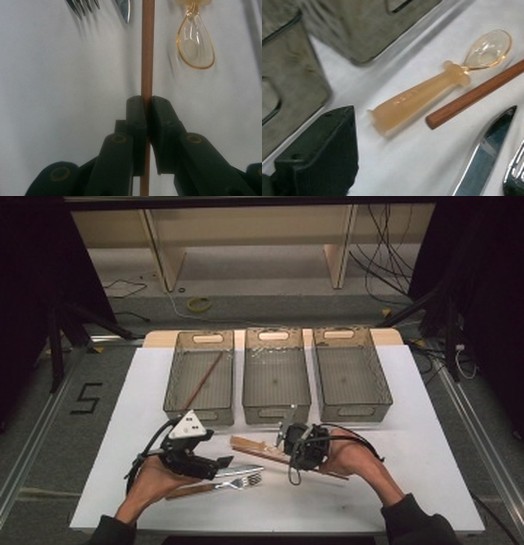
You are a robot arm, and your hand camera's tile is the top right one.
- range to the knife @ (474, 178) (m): 0.17
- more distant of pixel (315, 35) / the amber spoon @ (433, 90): pixel (315, 35)
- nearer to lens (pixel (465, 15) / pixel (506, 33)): pixel (506, 33)
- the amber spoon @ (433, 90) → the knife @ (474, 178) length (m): 0.07
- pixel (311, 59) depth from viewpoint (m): 0.17
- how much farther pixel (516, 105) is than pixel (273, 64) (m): 0.04
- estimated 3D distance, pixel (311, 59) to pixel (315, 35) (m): 0.08
